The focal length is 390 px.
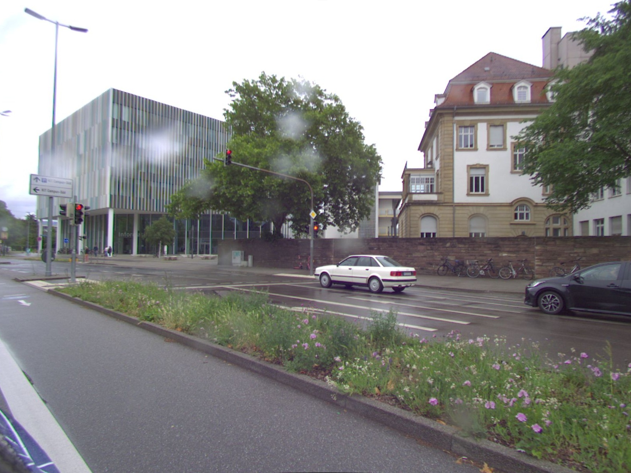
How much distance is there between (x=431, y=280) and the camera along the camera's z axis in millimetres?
21452

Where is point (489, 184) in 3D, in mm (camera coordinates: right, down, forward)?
(16837, -4903, 37549)

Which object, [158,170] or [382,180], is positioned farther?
[158,170]

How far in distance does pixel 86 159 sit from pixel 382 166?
63800 mm

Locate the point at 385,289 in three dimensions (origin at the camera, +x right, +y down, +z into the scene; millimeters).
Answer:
(2536, 1862, 14198)

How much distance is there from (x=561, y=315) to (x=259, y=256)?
25.9 m

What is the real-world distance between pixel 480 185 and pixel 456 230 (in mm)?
8317

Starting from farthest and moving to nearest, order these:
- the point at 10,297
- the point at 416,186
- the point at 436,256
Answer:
the point at 416,186, the point at 436,256, the point at 10,297

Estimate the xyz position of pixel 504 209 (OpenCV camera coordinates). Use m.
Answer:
(18.02, -2.54, 37.10)

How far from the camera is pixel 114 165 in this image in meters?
68.1

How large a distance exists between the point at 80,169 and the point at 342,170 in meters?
67.6

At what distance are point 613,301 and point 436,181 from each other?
111 feet

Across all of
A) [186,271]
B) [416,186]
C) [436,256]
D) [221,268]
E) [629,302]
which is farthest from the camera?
[416,186]

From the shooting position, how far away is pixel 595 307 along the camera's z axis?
9523mm

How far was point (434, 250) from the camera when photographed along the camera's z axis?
2375 cm

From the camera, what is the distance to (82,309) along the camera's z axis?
9403 millimetres

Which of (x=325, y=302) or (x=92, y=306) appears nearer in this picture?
(x=92, y=306)

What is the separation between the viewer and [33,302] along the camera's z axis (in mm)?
11055

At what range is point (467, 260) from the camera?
22.5m

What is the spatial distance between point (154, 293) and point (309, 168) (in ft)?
54.3

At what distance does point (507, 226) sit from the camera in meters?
37.0

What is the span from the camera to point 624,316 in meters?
9.03

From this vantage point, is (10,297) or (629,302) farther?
(10,297)
